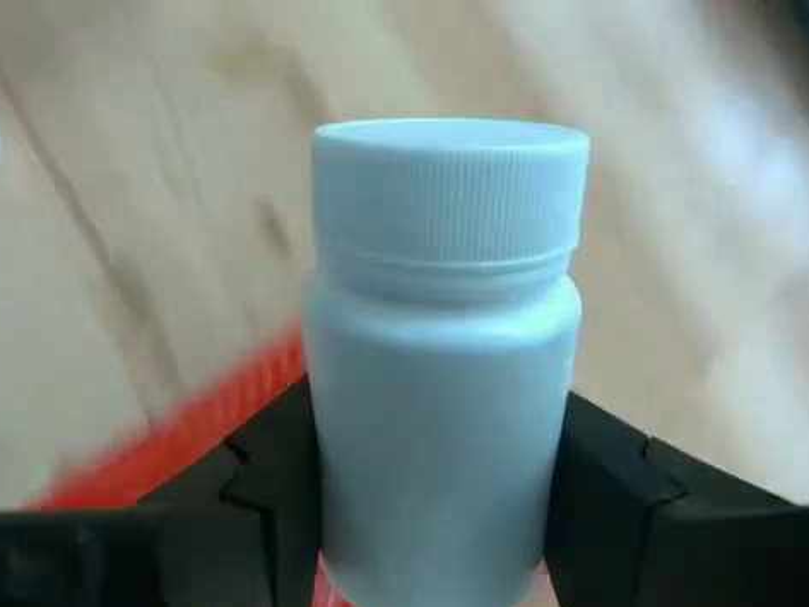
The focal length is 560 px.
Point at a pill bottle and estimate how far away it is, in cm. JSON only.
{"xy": [445, 342], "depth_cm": 6.2}
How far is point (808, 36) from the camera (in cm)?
29.6
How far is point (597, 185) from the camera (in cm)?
27.0
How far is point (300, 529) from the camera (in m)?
0.08
